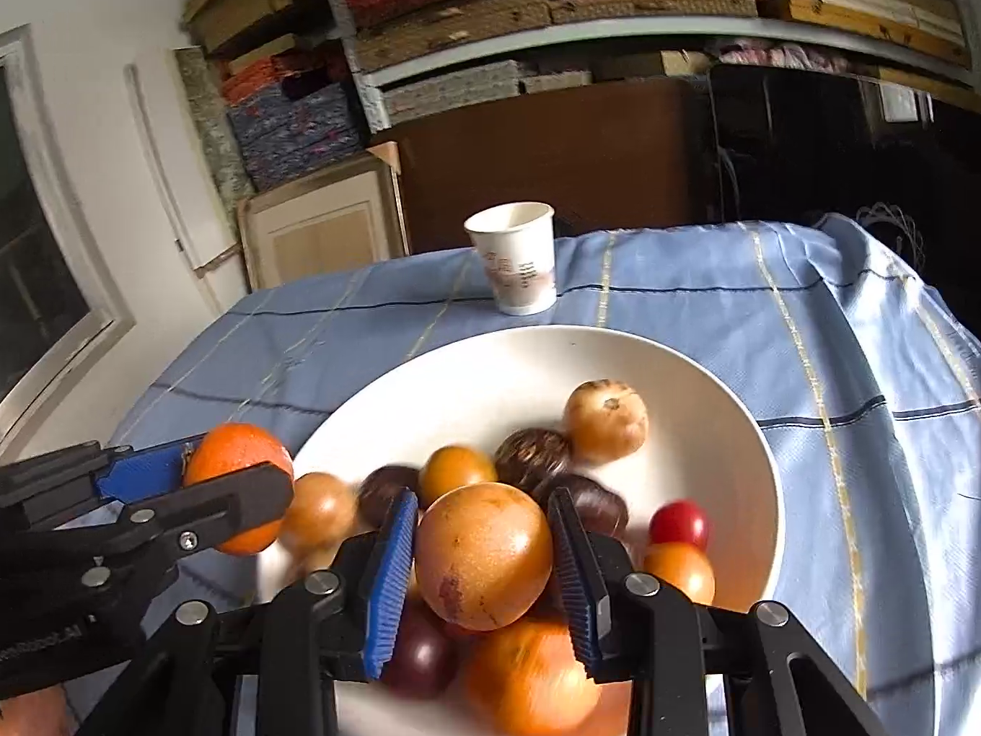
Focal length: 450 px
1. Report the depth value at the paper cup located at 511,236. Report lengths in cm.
33.1 cm
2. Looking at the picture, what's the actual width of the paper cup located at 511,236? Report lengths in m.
0.059 m
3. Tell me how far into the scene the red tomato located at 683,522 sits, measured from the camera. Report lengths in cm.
16.6 cm
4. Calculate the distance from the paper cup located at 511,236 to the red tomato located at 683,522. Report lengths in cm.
24.8 cm
